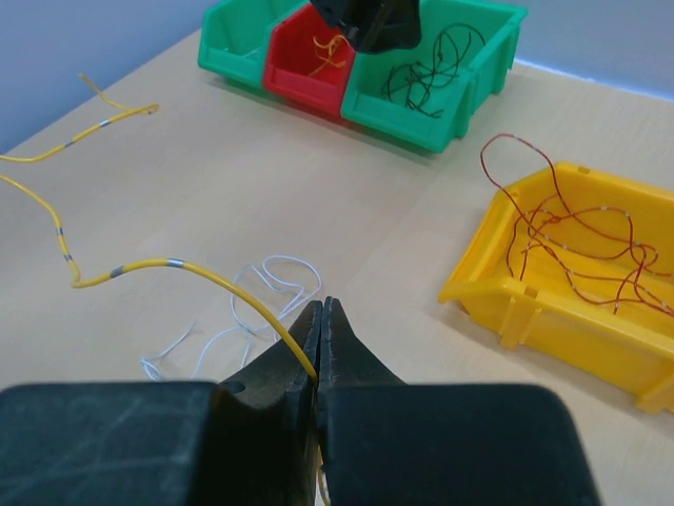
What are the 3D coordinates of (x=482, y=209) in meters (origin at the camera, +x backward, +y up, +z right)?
(-0.382, 0.042, 0.132)

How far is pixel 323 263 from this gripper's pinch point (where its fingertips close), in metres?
0.223

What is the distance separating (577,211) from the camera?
30.9 cm

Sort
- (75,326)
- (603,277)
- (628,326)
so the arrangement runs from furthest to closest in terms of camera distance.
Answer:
1. (75,326)
2. (603,277)
3. (628,326)

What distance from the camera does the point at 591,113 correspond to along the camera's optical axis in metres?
0.438

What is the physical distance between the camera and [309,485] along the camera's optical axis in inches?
2.92

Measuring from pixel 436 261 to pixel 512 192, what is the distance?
82 millimetres

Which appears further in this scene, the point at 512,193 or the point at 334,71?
the point at 334,71

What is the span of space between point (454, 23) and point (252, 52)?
0.284 m

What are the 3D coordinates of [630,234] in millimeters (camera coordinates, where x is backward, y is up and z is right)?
(-299, 15, 212)

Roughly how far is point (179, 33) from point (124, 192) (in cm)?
39.6

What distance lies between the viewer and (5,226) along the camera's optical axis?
0.461m

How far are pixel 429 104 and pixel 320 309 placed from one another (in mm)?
404

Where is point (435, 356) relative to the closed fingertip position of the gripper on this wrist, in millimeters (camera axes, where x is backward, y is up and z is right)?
(-159, -56, 77)

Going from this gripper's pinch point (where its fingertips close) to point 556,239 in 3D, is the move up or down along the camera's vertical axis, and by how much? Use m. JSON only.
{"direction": "up", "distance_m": 0.032}

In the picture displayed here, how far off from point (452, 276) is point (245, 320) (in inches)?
6.74

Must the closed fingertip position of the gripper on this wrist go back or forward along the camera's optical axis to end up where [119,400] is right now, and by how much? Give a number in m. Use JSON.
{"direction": "back", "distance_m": 0.116}

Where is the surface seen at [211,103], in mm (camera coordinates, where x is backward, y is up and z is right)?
(-545, 199, -168)

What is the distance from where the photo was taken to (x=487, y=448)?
0.031 meters

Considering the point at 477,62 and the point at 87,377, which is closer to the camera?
the point at 87,377

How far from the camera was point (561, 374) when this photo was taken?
0.287 metres

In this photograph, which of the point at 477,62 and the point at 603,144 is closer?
the point at 477,62

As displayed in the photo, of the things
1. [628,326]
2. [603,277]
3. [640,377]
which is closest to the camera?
[628,326]

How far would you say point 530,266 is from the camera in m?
0.335

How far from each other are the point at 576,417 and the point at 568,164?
6.83 inches

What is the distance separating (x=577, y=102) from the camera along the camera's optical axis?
0.449 m

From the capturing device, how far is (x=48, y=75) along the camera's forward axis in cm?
58.6
